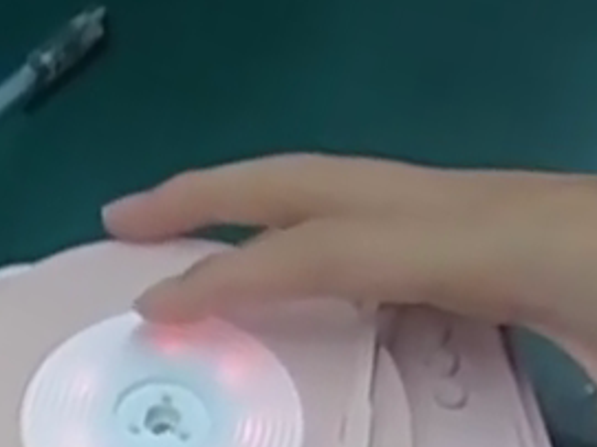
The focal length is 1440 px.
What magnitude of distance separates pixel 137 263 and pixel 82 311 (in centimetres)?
1.7

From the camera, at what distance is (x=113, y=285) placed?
0.332m

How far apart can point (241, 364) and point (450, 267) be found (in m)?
0.050

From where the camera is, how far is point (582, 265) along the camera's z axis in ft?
0.985

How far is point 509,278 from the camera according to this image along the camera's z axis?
11.76 inches

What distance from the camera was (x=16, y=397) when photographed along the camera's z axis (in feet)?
0.984

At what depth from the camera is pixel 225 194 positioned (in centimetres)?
32.4

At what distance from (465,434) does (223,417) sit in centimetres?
5.2

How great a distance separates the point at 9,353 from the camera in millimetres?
309

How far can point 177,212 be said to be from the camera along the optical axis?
32.8 cm

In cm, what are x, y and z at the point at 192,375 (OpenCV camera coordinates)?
(-2.3, 3.2, 30.8)

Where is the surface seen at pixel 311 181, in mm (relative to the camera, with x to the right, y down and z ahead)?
(3, -9, 320)

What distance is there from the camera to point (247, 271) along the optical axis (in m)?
0.302

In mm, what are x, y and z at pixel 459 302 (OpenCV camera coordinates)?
(33, 16, 302)

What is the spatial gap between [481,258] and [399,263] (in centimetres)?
1.7

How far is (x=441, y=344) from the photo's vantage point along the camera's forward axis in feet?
1.065
